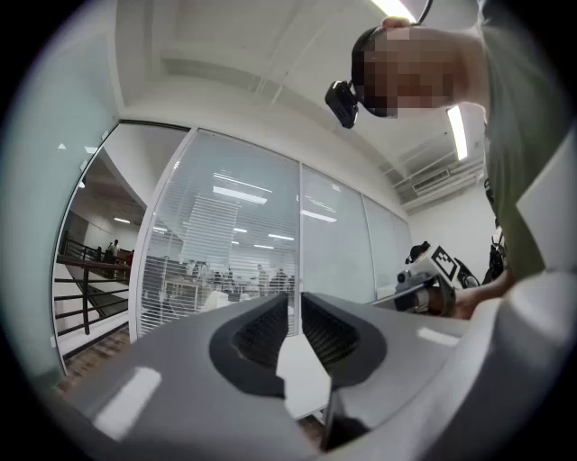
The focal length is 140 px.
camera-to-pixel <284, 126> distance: 144.7 cm.
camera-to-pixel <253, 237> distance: 92.1 cm.
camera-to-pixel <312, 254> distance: 109.5 cm.
